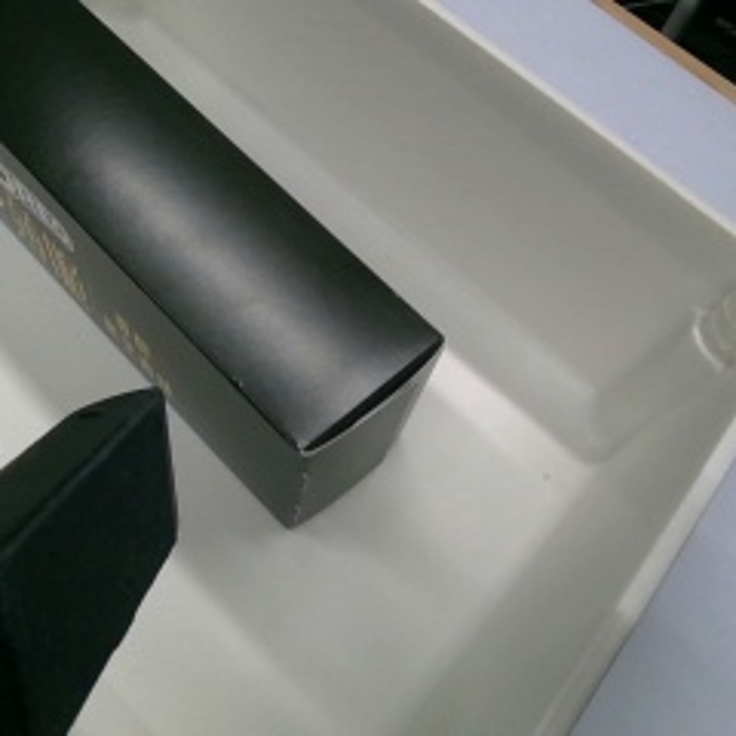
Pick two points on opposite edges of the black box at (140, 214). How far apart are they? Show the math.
True span: about 6.4 cm
Edges: (66, 284), (225, 135)
Span in pixels = sqrt((225 - 66)^2 + (284 - 135)^2) = 218 px
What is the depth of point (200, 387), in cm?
16.4
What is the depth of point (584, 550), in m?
0.160
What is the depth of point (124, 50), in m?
0.191
